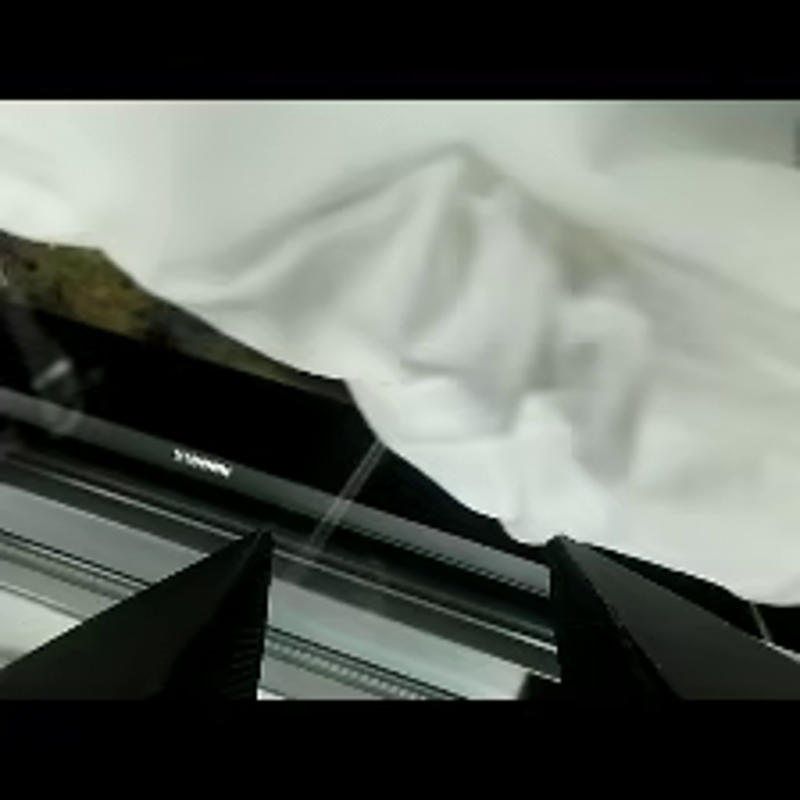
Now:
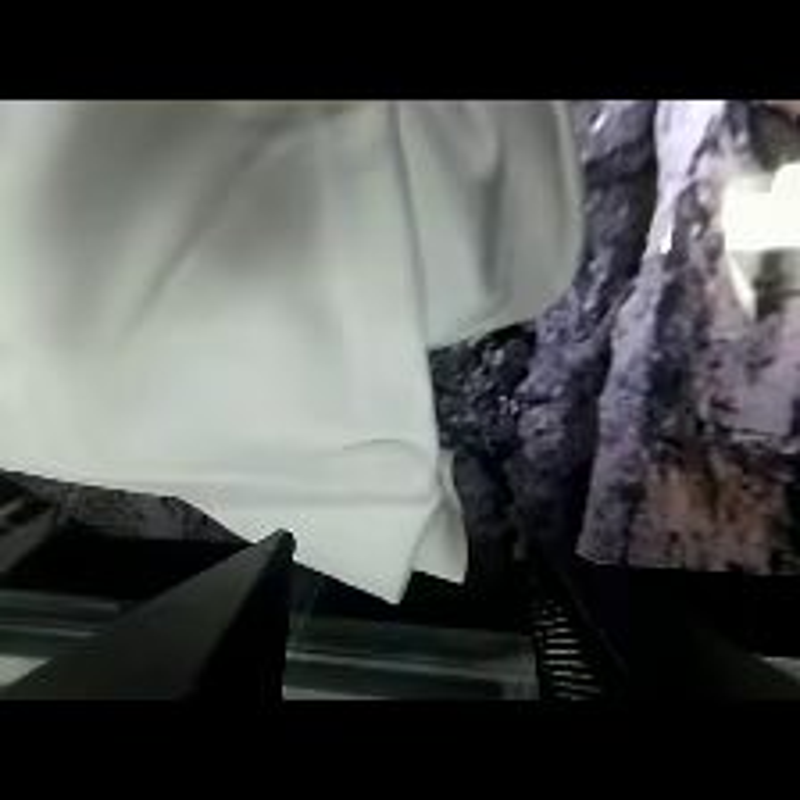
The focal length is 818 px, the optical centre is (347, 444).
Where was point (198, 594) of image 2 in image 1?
on the gripper
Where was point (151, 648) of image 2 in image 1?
on the gripper
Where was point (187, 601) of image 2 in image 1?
on the gripper
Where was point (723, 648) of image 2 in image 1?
on the gripper
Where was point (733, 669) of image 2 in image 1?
on the gripper
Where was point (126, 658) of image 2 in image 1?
on the gripper
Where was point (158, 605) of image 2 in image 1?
on the gripper
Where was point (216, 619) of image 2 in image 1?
on the gripper
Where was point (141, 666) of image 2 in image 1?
on the gripper
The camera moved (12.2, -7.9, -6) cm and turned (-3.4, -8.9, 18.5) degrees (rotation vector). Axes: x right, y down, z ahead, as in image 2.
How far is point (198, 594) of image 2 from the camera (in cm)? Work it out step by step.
Match in image 1: it moves with the camera, so can't triangulate
Estimated depth ≈ 13.7 cm
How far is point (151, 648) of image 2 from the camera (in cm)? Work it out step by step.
Match in image 1: it moves with the camera, so can't triangulate
Estimated depth ≈ 11.5 cm
